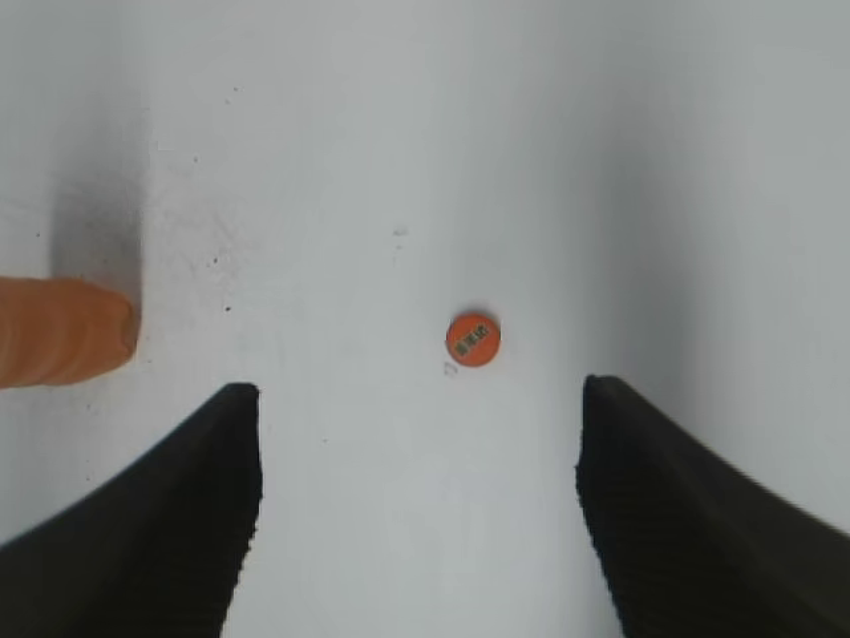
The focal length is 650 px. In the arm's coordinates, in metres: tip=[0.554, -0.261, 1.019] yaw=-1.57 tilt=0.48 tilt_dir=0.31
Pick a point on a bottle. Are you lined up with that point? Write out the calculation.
Bottle: at (69, 331)
Going straight down, the gripper lands at: (481, 353)
Offset right in the picture ~ -0.203 m
Offset up in the picture ~ 0.014 m
Picture right, in the arm's axes = (cos(yaw), sin(yaw)) = (cos(-1.57), sin(-1.57)) = (0.001, -1.000)
Picture up, in the arm's axes = (-sin(yaw), cos(yaw)) = (1.000, 0.001)
Move = offset right * picture right + offset up * picture up = -0.203 * (0.001, -1.000) + 0.014 * (1.000, 0.001) = (0.014, 0.203) m
Target = tip + move = (0.554, -0.261) + (0.014, 0.203) = (0.568, -0.058) m
Length of the move = sqrt(0.014**2 + 0.203**2) = 0.203 m
Lined up (within 0.02 m)? 0.203 >= 0.02, so no
